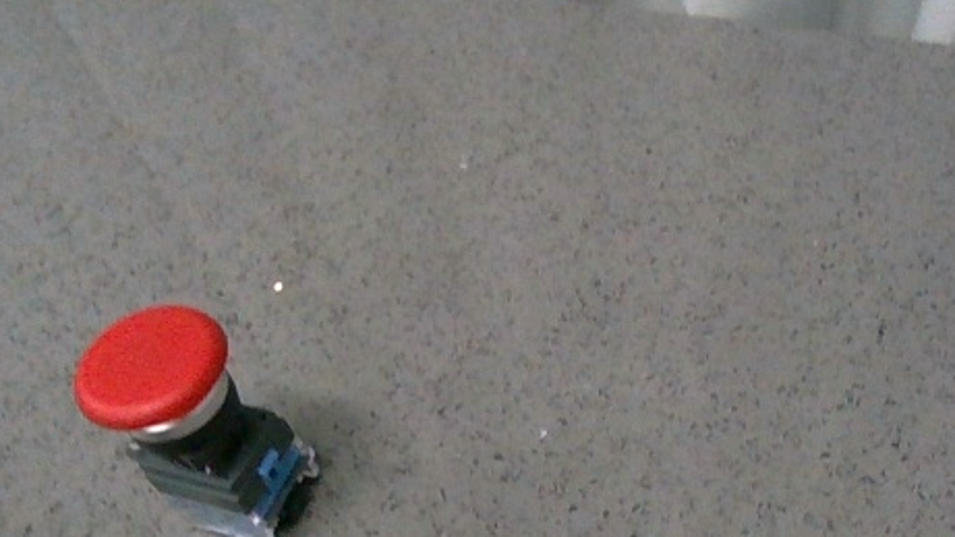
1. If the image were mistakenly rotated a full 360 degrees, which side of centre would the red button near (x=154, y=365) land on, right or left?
left
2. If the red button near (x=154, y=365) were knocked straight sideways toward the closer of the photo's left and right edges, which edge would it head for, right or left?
left
